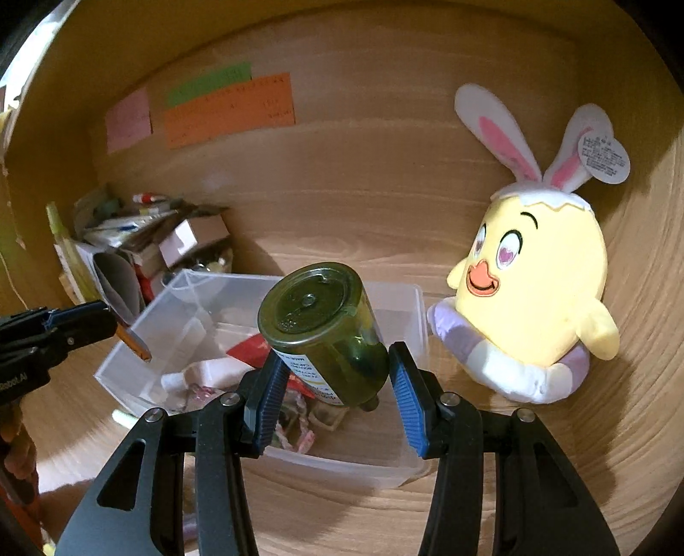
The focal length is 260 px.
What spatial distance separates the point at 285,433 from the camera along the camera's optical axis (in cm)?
18.3

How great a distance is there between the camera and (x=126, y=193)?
350mm

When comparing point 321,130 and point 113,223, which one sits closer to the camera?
point 321,130

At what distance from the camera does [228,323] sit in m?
0.302

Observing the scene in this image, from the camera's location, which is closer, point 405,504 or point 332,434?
point 405,504

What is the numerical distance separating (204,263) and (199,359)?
0.124 m

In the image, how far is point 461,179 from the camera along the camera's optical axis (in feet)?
0.784

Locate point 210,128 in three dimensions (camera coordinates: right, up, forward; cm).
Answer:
(-16.1, 19.7, 26.3)

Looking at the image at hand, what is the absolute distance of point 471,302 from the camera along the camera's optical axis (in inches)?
7.47

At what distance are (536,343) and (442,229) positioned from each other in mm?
174

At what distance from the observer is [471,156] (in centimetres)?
22.1

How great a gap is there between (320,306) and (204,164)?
0.319m

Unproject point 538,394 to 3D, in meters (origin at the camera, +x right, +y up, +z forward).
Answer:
(0.133, -0.074, 0.126)

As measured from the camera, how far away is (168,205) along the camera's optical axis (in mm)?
313

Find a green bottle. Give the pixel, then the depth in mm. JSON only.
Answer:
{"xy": [325, 325], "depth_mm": 79}

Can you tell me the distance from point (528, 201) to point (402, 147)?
0.455 ft

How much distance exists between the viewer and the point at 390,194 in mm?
271
